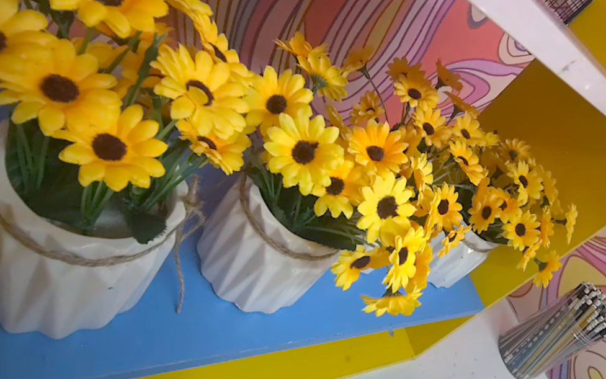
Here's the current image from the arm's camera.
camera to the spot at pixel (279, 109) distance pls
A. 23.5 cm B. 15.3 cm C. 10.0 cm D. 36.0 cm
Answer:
A
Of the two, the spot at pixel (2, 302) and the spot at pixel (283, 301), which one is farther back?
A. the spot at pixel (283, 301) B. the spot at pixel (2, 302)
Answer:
A
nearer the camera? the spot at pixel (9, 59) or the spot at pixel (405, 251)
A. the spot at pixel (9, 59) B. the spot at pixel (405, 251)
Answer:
A
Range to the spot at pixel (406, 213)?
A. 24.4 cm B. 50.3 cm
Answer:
A
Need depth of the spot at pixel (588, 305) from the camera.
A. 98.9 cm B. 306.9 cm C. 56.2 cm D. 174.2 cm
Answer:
C
